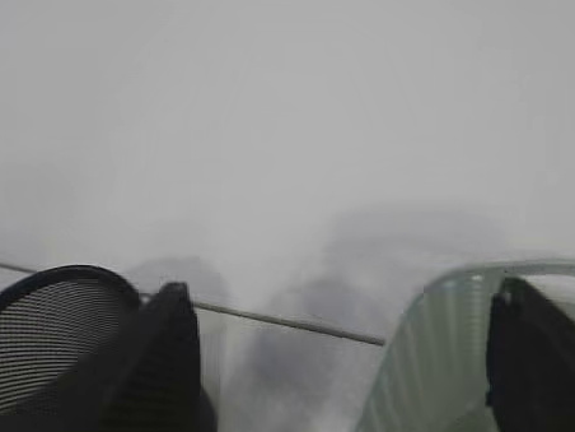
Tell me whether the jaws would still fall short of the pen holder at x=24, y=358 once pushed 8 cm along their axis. Yes.
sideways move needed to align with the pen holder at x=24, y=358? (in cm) Left: 13.7 cm.
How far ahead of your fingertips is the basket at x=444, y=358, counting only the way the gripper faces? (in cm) 11.6 cm.
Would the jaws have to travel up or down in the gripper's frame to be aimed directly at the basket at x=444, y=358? Down.
